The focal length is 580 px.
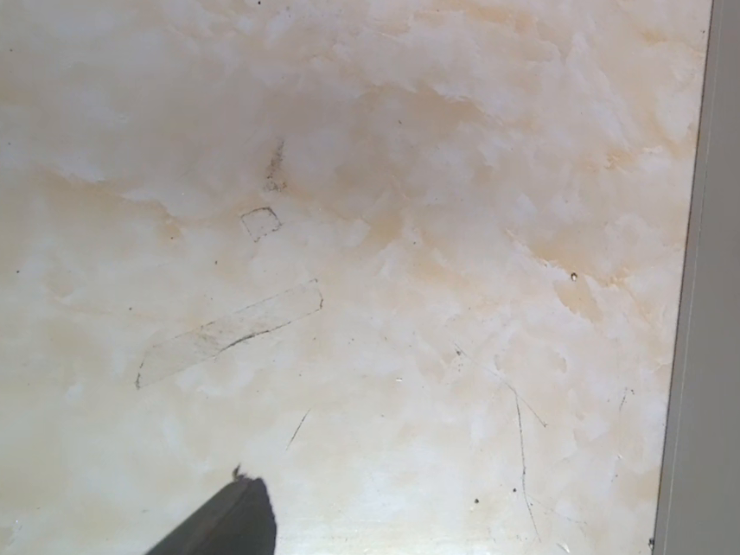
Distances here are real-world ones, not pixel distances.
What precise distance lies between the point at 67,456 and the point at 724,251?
0.900ft

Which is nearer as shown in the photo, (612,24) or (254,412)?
(254,412)

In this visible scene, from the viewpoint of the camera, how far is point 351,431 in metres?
0.26

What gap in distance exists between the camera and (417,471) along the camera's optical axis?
26.2 centimetres

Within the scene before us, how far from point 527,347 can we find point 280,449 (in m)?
0.11

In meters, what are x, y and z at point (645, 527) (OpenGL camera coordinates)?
(0.131, -0.112, -0.271)

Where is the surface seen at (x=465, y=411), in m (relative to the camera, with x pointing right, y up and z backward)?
(0.044, -0.054, -0.265)

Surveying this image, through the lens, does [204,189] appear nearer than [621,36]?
Yes

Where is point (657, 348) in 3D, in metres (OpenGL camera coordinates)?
(0.144, -0.036, -0.275)

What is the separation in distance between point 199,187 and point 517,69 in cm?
15.0

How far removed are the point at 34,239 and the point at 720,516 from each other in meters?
0.28

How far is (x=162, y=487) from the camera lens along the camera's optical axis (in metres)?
0.25

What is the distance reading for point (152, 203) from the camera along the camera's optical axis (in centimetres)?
25.6

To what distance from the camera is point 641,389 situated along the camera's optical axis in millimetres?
273

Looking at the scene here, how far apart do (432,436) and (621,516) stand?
0.10 m

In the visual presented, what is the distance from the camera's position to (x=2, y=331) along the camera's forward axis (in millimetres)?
251

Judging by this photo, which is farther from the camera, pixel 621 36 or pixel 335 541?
pixel 621 36

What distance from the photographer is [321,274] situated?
10.27 inches

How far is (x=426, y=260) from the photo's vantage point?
265mm

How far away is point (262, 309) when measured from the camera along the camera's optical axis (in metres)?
0.26

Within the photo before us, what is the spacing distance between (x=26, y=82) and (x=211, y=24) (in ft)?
0.22
